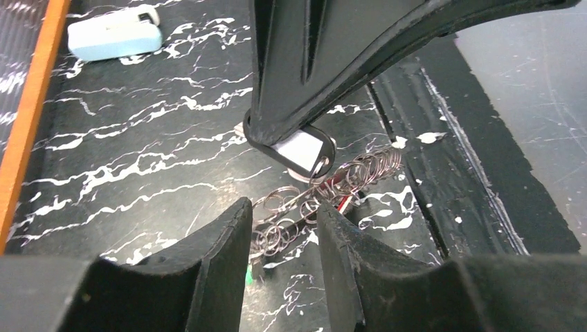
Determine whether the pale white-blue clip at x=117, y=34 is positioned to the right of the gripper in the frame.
no

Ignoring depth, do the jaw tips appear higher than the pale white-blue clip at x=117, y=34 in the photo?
no

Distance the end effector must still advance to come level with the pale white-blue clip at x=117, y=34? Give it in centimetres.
26.4 centimetres

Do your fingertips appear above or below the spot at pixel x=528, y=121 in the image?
below

